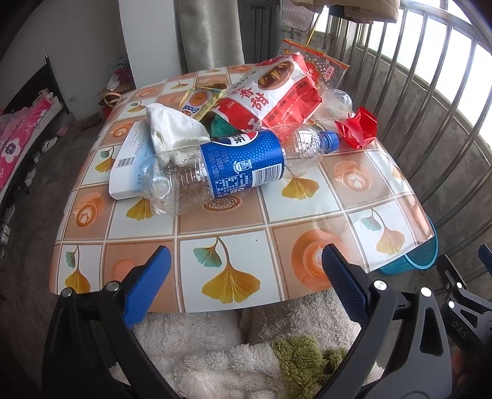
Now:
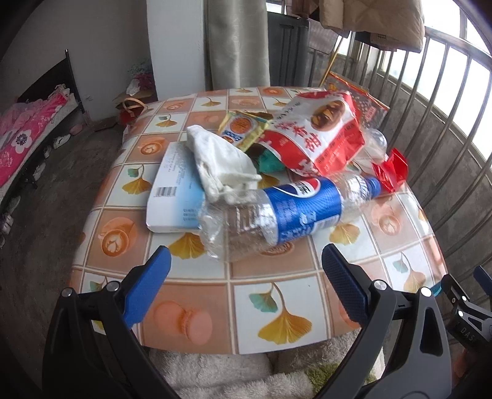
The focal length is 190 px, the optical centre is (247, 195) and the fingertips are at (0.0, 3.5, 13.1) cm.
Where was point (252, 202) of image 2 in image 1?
[195, 159]
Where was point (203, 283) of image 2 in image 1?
[153, 240]
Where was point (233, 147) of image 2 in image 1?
[188, 118]
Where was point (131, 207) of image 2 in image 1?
[101, 182]
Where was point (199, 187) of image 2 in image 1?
[152, 155]
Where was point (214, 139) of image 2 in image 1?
[169, 112]
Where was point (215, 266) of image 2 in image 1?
[165, 224]
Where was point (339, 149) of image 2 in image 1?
[292, 107]
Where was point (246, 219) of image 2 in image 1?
[188, 174]
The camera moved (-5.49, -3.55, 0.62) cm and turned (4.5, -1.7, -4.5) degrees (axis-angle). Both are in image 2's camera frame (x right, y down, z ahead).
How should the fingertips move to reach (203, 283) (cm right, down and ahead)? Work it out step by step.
Match in image 1: (153, 240)
Lens distortion: too large to triangulate
Depth: about 17.6 cm
Right of the camera: about -4.5 cm
Down from the camera: about 9.0 cm
Offset = (right, down, depth) - fingertips = (-4.5, 9.0, 17.6) - (0.0, 3.5, 13.1) = (-4.5, 5.5, 4.5) cm
Between the fingers? no
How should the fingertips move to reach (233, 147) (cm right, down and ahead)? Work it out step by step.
Match in image 1: (188, 118)
Lens distortion: too large to triangulate
Depth: about 27.9 cm
Right of the camera: about -2.0 cm
Down from the camera: about -7.3 cm
Offset = (right, down, depth) - fingertips = (-2.0, -7.3, 27.9) - (0.0, 3.5, 13.1) = (-2.0, -10.8, 14.8) cm
Between the fingers? no
